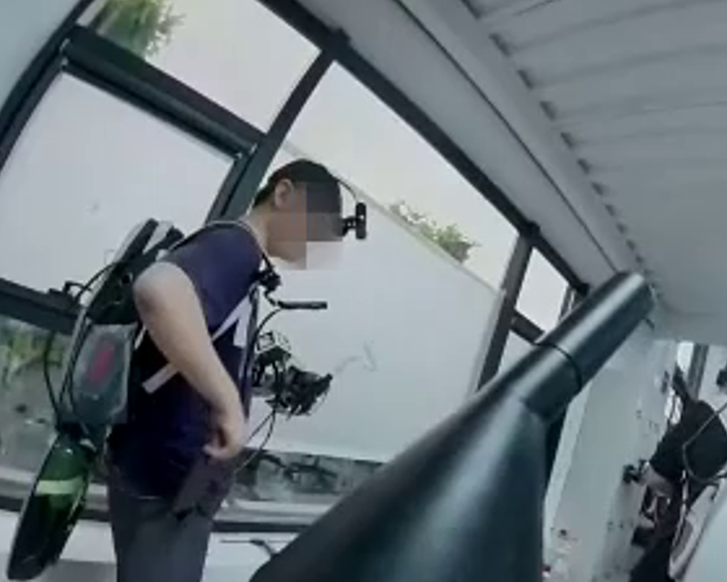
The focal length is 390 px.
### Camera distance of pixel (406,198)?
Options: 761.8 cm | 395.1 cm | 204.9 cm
204.9 cm

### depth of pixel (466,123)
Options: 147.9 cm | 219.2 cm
219.2 cm

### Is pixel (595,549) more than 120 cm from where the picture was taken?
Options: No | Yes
Yes

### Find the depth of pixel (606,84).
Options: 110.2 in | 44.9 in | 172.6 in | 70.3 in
70.3 in

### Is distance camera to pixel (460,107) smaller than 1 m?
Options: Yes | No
No

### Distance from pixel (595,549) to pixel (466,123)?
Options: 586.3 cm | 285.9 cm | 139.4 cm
285.9 cm

